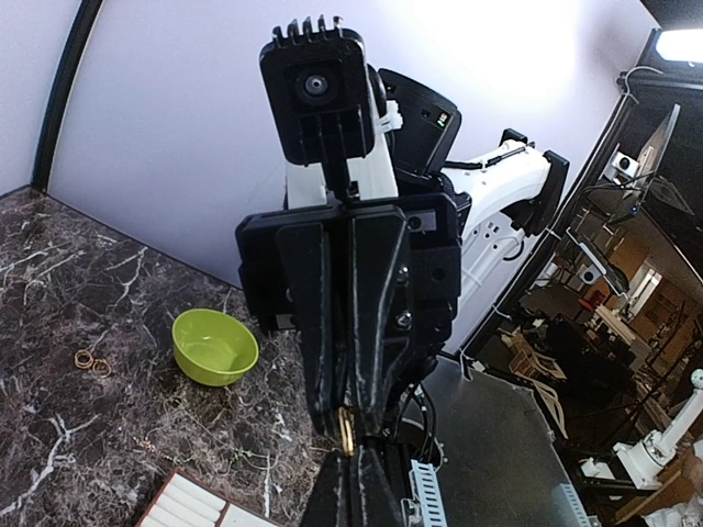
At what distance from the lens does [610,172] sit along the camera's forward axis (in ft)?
2.04

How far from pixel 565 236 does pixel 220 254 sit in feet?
2.25

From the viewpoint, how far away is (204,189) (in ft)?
2.13

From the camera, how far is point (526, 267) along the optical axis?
72.4cm

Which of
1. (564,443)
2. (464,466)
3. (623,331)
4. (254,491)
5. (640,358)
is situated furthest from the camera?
(623,331)

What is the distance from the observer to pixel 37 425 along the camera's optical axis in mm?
260

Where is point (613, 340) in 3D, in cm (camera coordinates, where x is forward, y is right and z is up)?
(314.7, 280.2, -78.0)

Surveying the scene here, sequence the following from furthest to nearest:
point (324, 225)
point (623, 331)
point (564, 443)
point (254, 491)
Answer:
point (623, 331)
point (564, 443)
point (254, 491)
point (324, 225)

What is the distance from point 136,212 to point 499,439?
824 millimetres

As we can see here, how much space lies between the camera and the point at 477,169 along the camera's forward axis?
35.3cm

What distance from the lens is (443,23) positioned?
52.7 cm

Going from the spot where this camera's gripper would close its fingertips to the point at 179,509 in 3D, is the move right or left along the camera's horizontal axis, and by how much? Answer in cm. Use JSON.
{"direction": "left", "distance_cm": 14.6}

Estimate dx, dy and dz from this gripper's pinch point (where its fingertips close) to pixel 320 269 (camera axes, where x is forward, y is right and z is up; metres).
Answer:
(0.038, -0.010, 0.053)

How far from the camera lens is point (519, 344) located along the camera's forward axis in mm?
3115

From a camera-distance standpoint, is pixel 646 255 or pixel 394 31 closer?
pixel 394 31

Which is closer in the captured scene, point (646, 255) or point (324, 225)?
point (324, 225)

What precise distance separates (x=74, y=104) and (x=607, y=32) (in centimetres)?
105.6

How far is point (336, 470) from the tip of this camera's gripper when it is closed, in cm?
1.6

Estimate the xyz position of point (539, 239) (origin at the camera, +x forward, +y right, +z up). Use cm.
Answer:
(70.5, 40.8, 5.2)

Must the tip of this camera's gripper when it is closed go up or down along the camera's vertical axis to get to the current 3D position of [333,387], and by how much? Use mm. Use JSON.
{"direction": "up", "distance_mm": 21}

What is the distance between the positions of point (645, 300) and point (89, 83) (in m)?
5.14

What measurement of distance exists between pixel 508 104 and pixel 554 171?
0.860 feet

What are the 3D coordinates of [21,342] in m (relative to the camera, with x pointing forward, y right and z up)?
(0.318, -0.369, -0.088)

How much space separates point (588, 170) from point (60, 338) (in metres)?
0.91

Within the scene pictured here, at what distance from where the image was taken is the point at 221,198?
65.8 cm

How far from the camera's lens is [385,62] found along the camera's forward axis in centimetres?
55.9

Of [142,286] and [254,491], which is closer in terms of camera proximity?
[254,491]
